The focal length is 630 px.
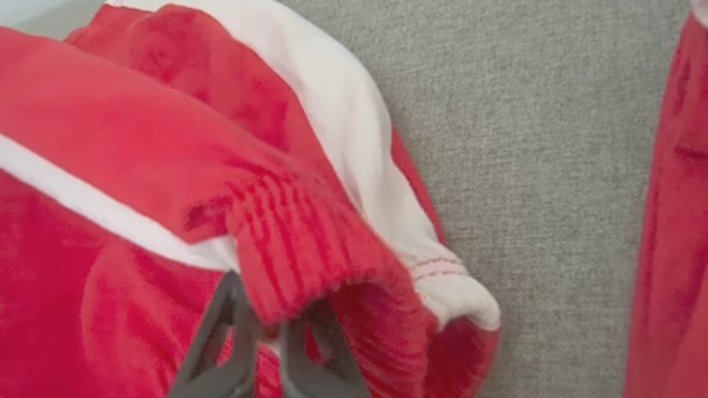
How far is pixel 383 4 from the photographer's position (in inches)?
8.66

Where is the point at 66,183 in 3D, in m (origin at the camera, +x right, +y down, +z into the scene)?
(-0.058, -0.003, 0.123)

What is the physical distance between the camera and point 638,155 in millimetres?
149

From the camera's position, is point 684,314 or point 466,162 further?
point 466,162

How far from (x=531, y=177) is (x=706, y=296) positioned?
0.166ft

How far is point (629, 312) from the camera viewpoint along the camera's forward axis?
0.132 meters

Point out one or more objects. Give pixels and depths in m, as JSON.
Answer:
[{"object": "ribbed waistband", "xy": [307, 252], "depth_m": 0.089}]

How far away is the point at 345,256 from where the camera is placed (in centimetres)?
9.0

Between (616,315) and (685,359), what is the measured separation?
0.94 inches

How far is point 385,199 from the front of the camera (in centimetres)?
15.7

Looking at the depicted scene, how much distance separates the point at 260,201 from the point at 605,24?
12.3 centimetres

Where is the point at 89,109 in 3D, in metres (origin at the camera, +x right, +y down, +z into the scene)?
(-0.057, -0.019, 0.131)

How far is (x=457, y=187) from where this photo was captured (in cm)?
16.5

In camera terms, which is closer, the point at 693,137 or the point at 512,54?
the point at 693,137

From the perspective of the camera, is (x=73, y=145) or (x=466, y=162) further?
(x=466, y=162)

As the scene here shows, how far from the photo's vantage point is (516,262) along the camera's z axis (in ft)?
0.484

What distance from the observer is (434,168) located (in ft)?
0.561
